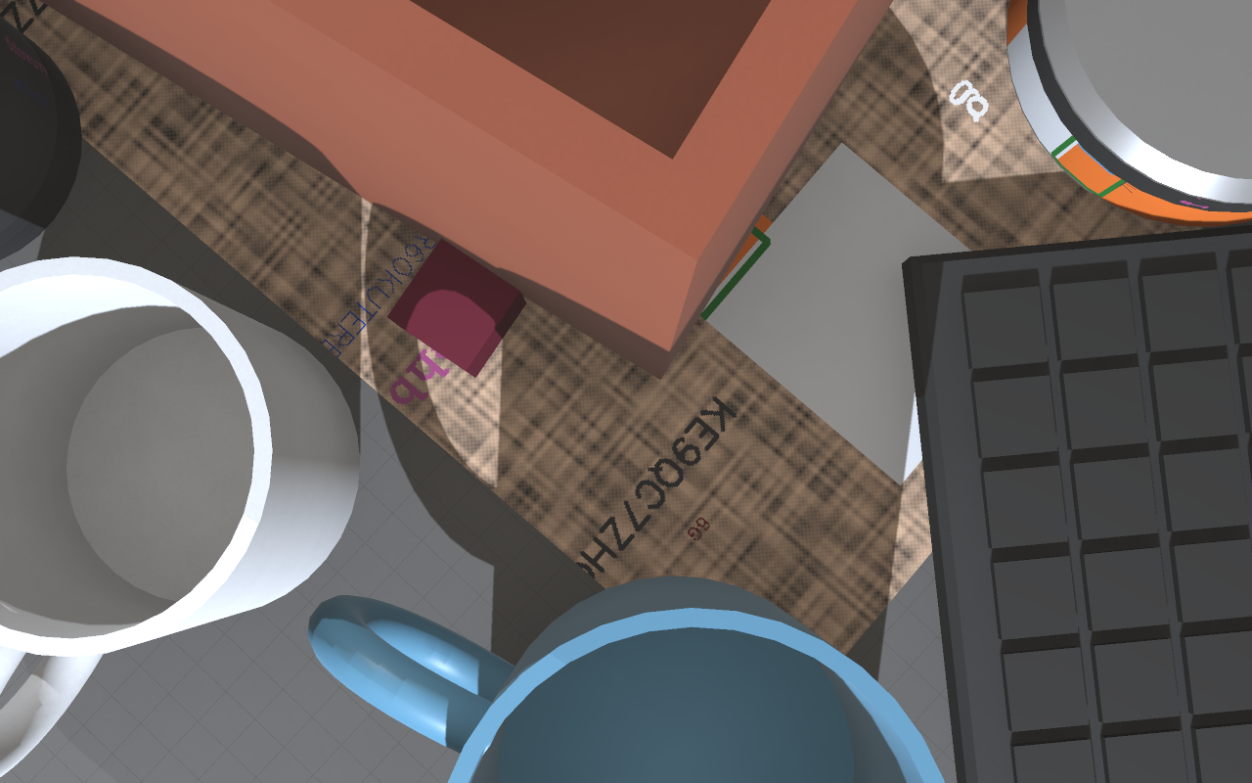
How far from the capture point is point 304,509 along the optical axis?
0.924 feet

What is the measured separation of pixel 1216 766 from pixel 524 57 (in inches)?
8.33

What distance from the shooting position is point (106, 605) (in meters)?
0.30

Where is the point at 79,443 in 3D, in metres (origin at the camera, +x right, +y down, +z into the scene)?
(-0.120, 0.011, 0.329)

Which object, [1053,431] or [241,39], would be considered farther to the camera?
[1053,431]

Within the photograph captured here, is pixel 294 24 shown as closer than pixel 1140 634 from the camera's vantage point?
Yes

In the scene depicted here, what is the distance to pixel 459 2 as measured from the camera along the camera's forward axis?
337mm

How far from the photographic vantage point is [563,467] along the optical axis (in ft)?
1.09

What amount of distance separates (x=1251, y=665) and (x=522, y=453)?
16.0 centimetres

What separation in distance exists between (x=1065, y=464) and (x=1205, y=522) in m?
0.03

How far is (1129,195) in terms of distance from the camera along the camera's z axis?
32.1 cm

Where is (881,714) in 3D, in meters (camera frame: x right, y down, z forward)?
(0.041, 0.051, 0.238)

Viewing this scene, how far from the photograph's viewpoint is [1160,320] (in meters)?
0.32

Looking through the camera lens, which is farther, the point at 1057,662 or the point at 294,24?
the point at 1057,662

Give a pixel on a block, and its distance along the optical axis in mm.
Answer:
[458,307], 315 mm

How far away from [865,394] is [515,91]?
183 mm

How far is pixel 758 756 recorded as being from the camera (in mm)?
324

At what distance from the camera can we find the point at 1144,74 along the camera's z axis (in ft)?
0.99
